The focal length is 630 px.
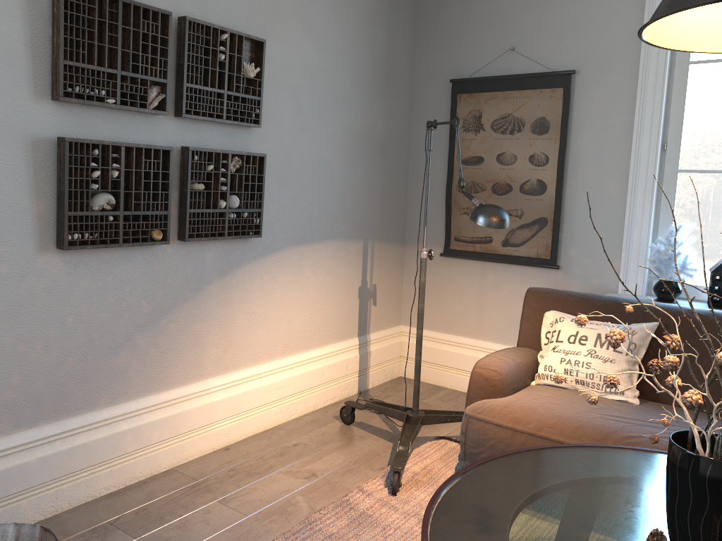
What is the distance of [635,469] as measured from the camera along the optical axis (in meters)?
1.90

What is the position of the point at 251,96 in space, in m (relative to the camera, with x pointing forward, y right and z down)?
(2.96, -0.52, -0.81)

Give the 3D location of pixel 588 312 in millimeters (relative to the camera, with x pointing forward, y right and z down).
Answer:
(3014, 1096, 222)

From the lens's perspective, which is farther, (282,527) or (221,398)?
(221,398)

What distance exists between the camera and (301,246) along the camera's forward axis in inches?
136

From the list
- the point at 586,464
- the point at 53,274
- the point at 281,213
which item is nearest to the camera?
the point at 586,464

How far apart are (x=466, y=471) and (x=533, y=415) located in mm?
792

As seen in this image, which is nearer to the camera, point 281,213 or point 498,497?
point 498,497

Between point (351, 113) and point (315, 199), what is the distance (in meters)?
0.59

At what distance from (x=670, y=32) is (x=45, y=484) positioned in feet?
8.32

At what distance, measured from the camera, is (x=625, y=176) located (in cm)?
344

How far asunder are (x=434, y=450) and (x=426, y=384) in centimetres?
117

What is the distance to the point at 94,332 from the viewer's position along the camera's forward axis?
98.8 inches

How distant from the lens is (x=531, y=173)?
12.2 ft

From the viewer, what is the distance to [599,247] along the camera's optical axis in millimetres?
3553

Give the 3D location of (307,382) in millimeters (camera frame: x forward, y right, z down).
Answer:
(3561, -307, 660)

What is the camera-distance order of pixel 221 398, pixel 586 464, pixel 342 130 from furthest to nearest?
pixel 342 130, pixel 221 398, pixel 586 464

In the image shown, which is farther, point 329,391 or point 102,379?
point 329,391

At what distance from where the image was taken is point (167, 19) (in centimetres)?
255

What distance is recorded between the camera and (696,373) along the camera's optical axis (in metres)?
2.72

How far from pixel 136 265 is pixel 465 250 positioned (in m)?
2.13

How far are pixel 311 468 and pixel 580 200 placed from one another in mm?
2111

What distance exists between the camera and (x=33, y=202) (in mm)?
2262
